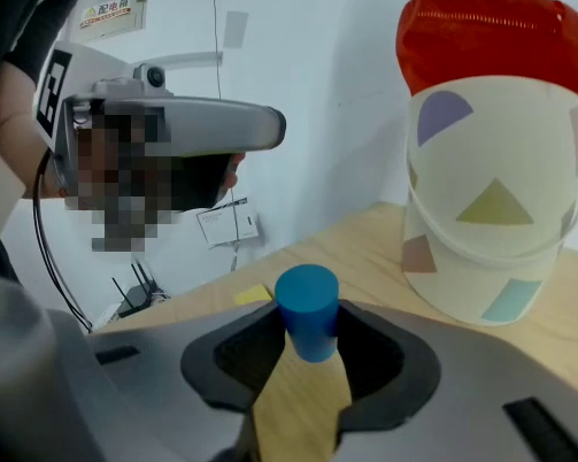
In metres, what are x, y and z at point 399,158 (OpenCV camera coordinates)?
(0.243, -0.160, 0.318)

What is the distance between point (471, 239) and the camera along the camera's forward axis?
89mm

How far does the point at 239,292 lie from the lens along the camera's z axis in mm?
229

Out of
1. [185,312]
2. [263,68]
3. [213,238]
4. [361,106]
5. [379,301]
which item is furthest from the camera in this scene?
[213,238]

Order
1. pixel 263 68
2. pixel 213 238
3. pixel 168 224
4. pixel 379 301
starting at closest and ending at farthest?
pixel 379 301
pixel 263 68
pixel 168 224
pixel 213 238

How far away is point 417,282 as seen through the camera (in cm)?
15.8

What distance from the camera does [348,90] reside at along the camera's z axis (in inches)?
13.27

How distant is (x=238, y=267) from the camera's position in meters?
1.10

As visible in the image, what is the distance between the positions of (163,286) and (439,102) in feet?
4.09

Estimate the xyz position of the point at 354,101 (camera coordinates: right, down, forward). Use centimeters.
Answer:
(15.6, -31.8, 34.0)

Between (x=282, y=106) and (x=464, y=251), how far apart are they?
27.28 inches

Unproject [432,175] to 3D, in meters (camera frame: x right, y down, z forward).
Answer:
(0.119, -0.045, 0.111)

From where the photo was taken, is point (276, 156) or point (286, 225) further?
point (286, 225)

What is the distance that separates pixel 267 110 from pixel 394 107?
1.172 ft

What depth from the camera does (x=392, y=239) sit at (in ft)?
0.84

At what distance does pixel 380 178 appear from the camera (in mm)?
379

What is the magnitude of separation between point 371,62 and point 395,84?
8.3 cm

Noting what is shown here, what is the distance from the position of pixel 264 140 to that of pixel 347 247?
21.8cm

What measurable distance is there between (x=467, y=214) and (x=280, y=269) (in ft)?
0.74

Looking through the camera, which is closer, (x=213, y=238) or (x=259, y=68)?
(x=259, y=68)

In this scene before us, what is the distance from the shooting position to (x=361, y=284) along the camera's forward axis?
19.4 cm

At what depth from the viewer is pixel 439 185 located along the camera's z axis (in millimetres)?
107

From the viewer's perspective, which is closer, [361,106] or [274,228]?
[361,106]
